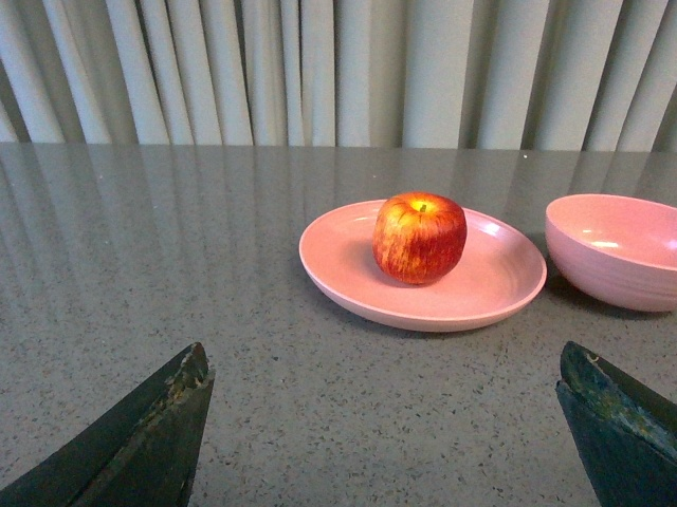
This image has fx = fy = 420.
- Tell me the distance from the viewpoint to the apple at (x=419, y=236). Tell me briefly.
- From the lens, the apple at (x=419, y=236) is about 11.6 in away.
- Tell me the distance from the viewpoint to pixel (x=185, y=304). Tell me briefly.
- From the lens, pixel (x=185, y=304) is about 12.3 in away.
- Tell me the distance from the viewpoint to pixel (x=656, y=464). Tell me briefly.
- From the lens, pixel (x=656, y=464) is about 2.8 in away.
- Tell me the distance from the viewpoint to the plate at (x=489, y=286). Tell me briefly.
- From the lens, the plate at (x=489, y=286) is about 13.1 in away.
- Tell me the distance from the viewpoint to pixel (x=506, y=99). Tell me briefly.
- From the lens, pixel (x=506, y=99) is about 26.9 in away.
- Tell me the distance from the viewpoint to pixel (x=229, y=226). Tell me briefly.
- From the lens, pixel (x=229, y=226) is about 17.2 in away.
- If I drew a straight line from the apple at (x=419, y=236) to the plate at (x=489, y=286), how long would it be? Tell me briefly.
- Going straight from the apple at (x=419, y=236) to the plate at (x=489, y=286) covers 3.2 in.
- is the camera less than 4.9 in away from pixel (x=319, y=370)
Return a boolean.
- False
